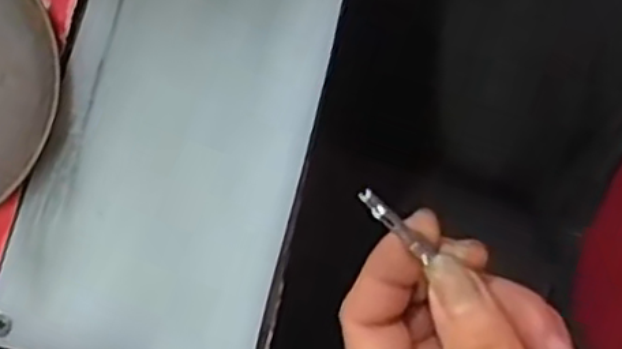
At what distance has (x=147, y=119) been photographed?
0.295 meters

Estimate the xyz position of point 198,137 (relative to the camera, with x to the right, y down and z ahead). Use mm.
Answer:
(-41, -14, 297)

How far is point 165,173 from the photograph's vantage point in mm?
294

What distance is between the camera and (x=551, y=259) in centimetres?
43.2

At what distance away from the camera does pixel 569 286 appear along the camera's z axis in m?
0.420

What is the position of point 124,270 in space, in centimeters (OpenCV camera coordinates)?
(-6.6, 3.4, 28.7)

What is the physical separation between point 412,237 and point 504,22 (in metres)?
0.214

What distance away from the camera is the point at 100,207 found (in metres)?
0.288

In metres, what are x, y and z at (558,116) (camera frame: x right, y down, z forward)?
(0.126, -0.031, 0.451)

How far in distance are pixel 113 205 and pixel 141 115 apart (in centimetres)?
3.4

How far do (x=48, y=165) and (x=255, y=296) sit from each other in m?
0.088

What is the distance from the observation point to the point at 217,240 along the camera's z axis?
29.5 centimetres

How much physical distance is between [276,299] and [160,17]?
0.367ft

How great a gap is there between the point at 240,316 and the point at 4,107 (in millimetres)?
113

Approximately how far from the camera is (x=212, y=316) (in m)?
0.291

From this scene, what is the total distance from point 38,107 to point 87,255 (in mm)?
56

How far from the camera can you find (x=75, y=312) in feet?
0.921

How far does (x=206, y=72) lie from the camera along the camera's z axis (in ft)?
0.982
